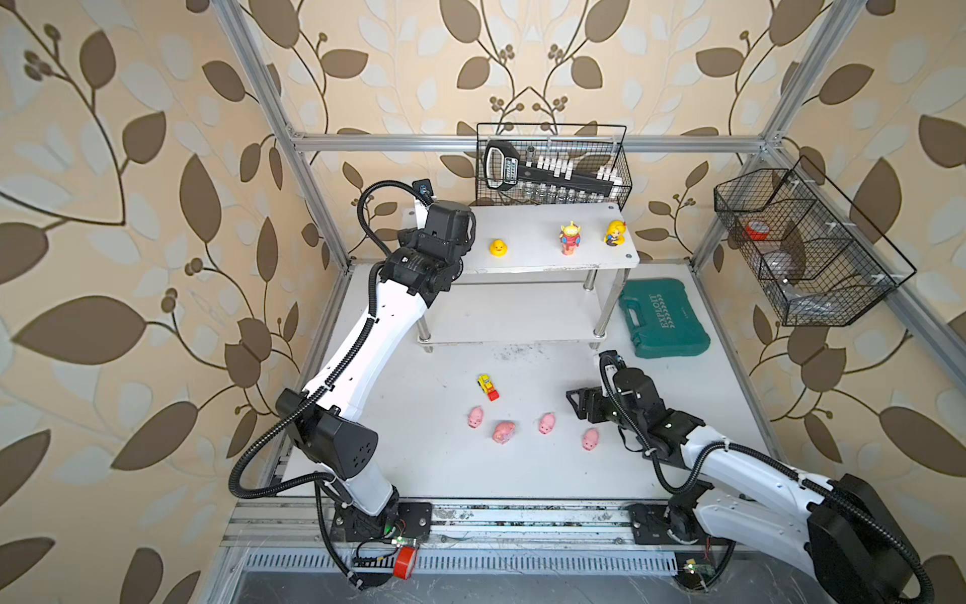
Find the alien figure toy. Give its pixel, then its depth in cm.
(570, 239), 71.6 cm
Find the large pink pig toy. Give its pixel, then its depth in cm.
(501, 432), 82.4 cm
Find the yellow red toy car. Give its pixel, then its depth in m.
(486, 382), 0.929 m
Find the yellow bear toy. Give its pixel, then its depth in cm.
(613, 235), 76.1 cm
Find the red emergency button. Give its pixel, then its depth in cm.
(406, 557), 68.2 cm
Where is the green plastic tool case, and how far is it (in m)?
(659, 318), 1.011 m
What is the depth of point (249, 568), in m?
0.710
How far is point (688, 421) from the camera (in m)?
0.617
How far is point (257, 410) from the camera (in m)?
0.842
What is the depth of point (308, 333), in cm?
105.6
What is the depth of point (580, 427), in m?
0.869
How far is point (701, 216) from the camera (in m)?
1.116
